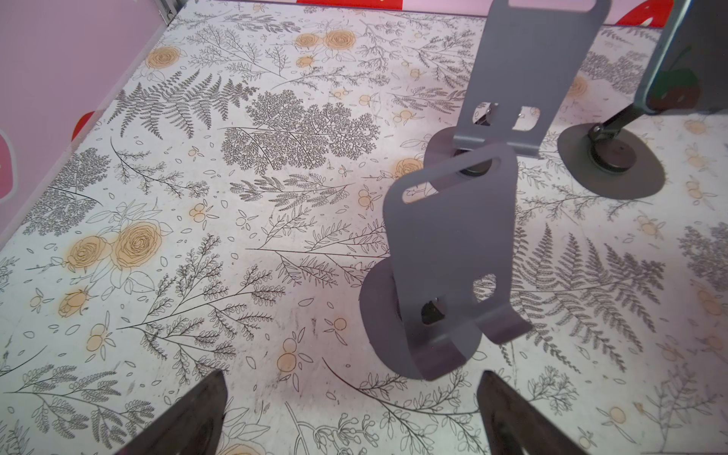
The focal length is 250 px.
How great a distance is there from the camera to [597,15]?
134 millimetres

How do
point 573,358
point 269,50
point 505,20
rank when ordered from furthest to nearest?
point 269,50, point 573,358, point 505,20

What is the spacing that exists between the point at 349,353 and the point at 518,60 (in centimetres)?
20.1

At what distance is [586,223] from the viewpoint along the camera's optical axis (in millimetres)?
207

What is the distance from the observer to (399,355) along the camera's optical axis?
0.562ft

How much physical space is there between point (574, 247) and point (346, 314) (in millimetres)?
184

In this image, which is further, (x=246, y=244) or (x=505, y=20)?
(x=246, y=244)

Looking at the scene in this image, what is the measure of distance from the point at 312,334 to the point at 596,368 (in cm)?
18.8

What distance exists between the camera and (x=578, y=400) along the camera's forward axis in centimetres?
15.9

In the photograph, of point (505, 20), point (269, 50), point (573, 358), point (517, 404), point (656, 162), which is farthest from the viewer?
point (269, 50)

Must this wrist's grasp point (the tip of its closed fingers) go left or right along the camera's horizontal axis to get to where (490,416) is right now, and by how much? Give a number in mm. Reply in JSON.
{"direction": "right", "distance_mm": 47}

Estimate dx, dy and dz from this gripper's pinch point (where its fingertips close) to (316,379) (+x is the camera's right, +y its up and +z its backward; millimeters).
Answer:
(-24, -35, -74)

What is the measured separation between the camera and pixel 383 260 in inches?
7.84

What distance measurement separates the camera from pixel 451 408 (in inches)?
6.26

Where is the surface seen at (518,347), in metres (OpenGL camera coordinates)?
(0.111, -0.068, -0.172)

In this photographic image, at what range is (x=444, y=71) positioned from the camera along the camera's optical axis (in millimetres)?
288

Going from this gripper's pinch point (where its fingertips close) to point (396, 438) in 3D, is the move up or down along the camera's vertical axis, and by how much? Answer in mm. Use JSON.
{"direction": "down", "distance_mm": 62}

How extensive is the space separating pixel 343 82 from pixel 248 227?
0.187 meters

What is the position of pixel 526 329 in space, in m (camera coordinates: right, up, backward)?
(0.082, -0.040, -0.120)

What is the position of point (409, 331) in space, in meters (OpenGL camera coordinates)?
(0.026, -0.040, -0.118)

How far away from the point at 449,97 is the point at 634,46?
23.3 centimetres

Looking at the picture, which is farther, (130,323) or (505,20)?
(130,323)

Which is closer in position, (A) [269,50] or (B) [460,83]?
(B) [460,83]

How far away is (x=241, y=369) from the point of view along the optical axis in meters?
0.172

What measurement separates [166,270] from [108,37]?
35.1 cm

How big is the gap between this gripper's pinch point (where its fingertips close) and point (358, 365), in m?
0.081

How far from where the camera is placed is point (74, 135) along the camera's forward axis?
313mm
